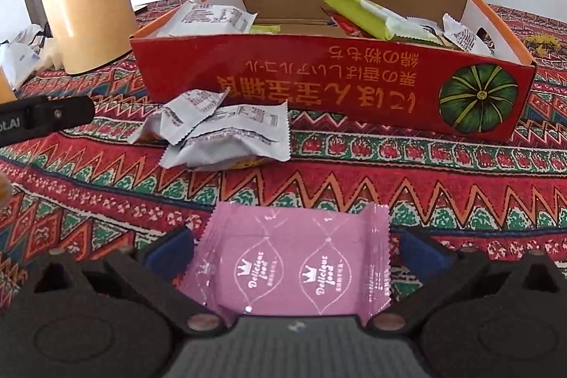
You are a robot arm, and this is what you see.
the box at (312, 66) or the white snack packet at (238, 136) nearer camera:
the white snack packet
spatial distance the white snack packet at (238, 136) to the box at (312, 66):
3 inches
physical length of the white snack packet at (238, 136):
3 inches
